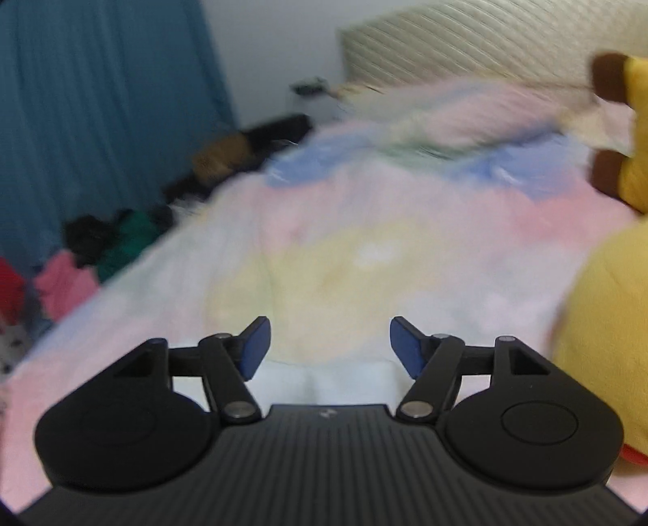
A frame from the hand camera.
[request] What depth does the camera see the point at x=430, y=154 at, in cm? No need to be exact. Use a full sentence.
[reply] Along the camera's viewing axis, the point at x=430, y=154 is 58 centimeters out.
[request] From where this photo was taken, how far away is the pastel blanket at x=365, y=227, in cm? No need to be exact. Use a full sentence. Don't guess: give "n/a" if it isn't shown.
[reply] From the viewpoint of this photo, the pastel blanket at x=365, y=227 is 43 centimeters away.
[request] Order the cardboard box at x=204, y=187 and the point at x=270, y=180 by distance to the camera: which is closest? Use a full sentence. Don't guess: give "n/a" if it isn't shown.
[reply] n/a
